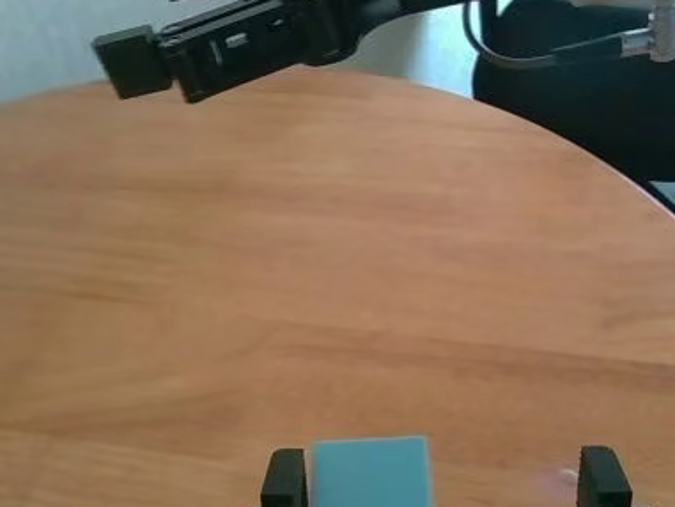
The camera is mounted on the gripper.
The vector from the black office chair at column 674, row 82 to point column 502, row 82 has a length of 0.24 metres.
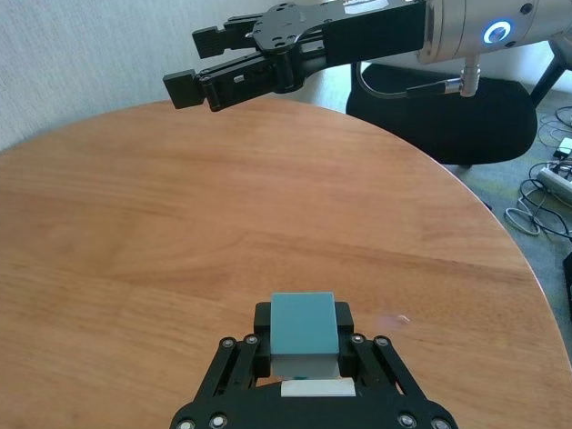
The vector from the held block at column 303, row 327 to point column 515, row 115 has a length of 1.04 metres.
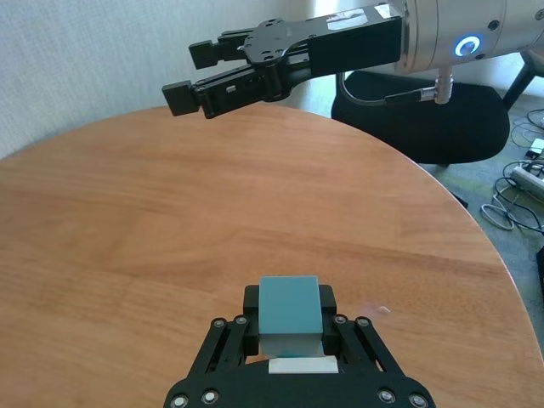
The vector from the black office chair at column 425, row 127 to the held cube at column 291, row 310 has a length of 0.95 metres.
